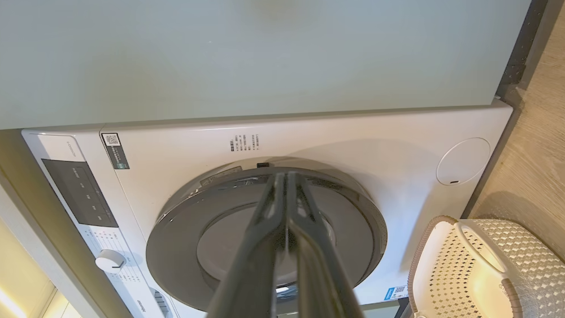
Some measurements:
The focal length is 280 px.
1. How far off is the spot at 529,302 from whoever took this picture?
36 cm
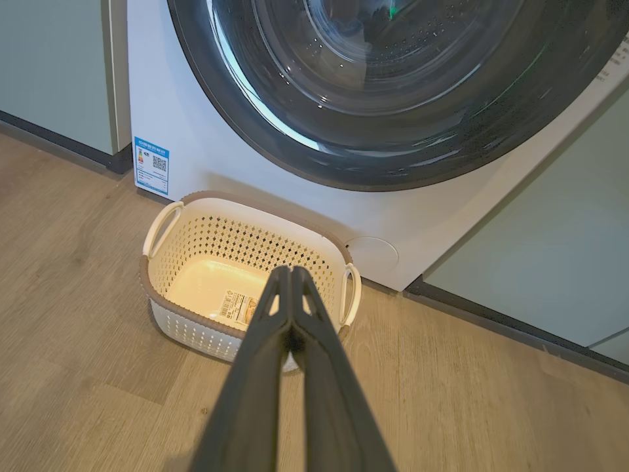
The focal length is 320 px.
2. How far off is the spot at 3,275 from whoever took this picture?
47 cm
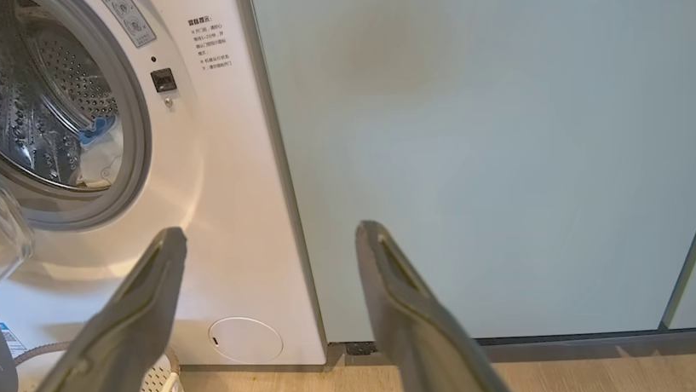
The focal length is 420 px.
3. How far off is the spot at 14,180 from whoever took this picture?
51 cm
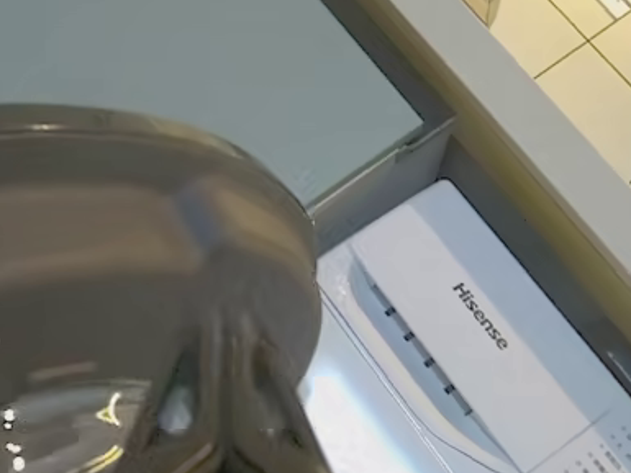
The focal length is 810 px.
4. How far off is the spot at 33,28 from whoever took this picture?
63 cm
